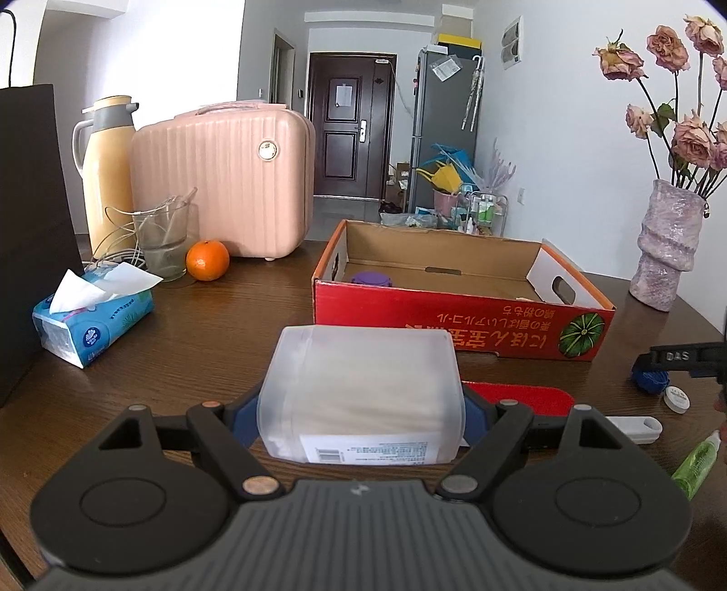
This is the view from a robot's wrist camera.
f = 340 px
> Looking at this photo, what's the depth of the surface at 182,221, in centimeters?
Roughly 44.1 cm
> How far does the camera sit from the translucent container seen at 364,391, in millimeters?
Roughly 124 mm
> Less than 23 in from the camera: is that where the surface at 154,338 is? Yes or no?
Yes
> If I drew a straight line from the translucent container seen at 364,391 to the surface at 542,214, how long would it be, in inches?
Roughly 65.0 in
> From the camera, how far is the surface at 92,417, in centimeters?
Roughly 21.2 cm
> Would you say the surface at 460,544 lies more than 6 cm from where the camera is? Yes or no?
No
